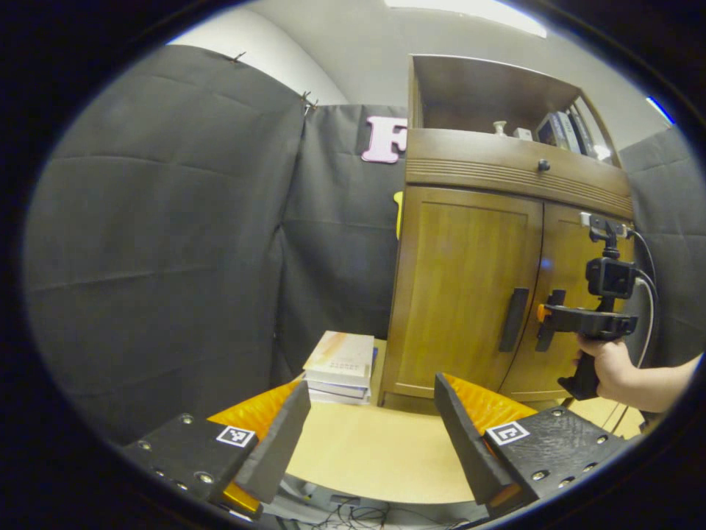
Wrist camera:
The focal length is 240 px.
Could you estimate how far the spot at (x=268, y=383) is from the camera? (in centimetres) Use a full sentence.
The depth of the spot at (x=268, y=383) is 100.9 cm.
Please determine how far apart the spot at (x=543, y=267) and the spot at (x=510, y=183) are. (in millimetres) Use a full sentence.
Taking depth into account, the spot at (x=543, y=267) and the spot at (x=510, y=183) are 229 mm apart.
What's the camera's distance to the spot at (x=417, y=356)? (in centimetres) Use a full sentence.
Looking through the camera, the spot at (x=417, y=356) is about 53.3 cm away.
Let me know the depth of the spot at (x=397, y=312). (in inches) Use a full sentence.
The z-distance from the camera to the spot at (x=397, y=312) is 21.3 in.
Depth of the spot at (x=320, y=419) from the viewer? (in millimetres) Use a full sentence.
The spot at (x=320, y=419) sits 479 mm from the camera.
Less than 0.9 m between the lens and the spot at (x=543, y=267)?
yes
